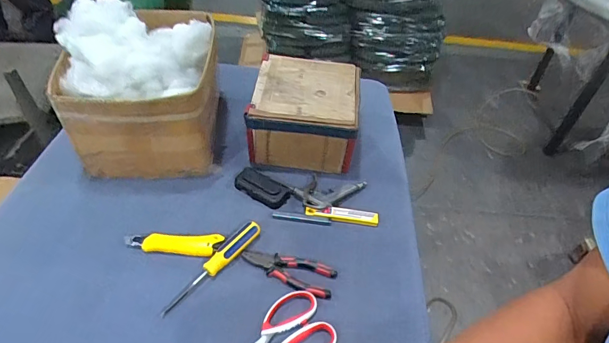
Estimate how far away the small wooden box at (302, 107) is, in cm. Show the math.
Edge pixels: (302, 58), (302, 170)
True span across the line of sight ≈ 23.4 cm
Span in pixels = 170 − 58 = 112 px
Focal length ≈ 390 px
Depth = focal length × true span ÷ span in pixels = 390 × 23.4 ÷ 112 = 81.5 cm
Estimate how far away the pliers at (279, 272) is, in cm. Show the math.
Edge pixels: (243, 259), (329, 290)
True span across the line of sight ≈ 14.8 cm
Span in pixels = √((329 − 243)² + (290 − 259)²) = 91 px
Depth = focal length × true span ÷ span in pixels = 390 × 14.8 ÷ 91 = 63.4 cm
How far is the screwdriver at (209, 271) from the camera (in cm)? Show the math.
Edge pixels: (163, 317), (257, 223)
True span across the line of sight ≈ 21.3 cm
Span in pixels = √((257 − 163)² + (317 − 223)²) = 133 px
Depth = focal length × true span ÷ span in pixels = 390 × 21.3 ÷ 133 = 62.5 cm
